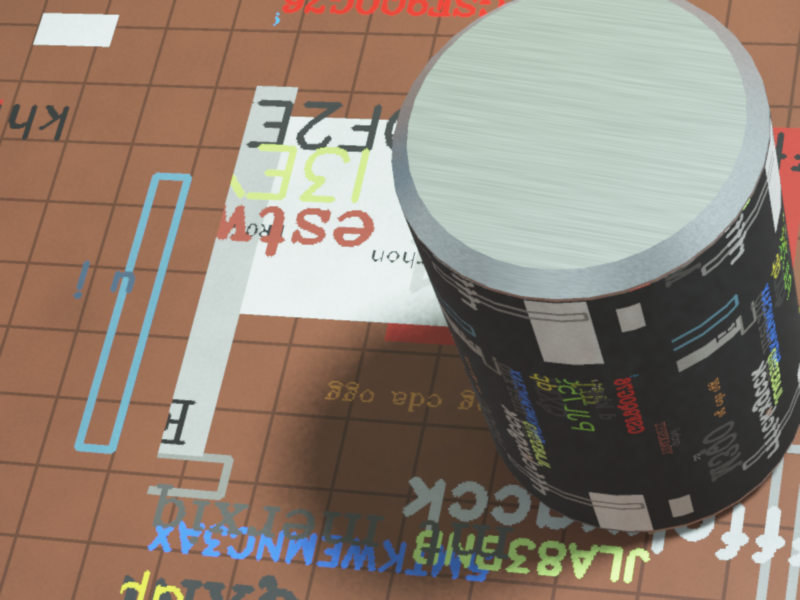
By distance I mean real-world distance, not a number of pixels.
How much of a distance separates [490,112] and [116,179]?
17.8cm

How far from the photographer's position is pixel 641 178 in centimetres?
44.0

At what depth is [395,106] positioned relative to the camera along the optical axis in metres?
0.60

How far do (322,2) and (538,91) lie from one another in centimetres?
17.9

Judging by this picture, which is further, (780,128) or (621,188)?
(780,128)

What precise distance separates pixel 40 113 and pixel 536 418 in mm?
202

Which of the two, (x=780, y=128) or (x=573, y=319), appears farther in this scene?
(x=780, y=128)

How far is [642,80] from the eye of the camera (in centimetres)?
45.2

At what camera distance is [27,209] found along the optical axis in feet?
2.00

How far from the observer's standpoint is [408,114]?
18.15 inches

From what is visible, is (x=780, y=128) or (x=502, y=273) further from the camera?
(x=780, y=128)

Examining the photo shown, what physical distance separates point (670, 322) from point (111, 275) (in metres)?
0.19

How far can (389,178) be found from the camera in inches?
23.21

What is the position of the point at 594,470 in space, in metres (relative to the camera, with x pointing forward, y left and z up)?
(0.497, -0.041, -0.036)

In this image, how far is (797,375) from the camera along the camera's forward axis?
1.674ft

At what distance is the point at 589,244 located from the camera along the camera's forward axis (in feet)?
1.43

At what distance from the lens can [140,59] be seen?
62.8 cm

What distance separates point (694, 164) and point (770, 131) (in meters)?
0.02

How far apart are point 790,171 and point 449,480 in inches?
4.43

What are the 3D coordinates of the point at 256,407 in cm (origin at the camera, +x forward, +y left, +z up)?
(56.3, 3.5, -2.6)

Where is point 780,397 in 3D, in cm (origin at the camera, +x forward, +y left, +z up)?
(50.2, -8.2, -2.1)
